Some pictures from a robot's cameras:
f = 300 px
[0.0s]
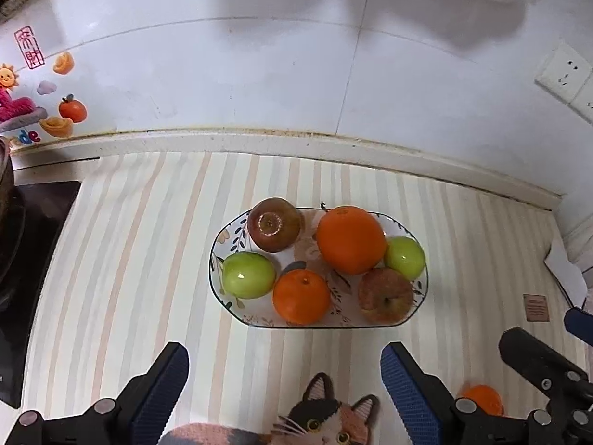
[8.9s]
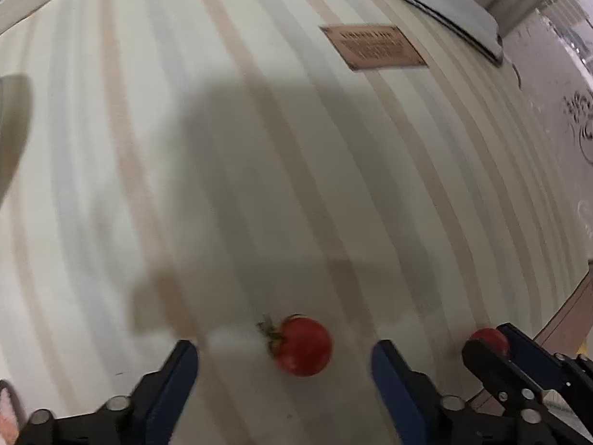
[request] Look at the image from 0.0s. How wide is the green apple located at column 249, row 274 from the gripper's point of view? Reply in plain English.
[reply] 2.4 in
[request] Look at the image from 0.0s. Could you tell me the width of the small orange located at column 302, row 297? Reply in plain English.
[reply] My estimate is 2.5 in.
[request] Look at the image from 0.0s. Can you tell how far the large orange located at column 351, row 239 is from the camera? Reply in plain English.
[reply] 12.3 in.
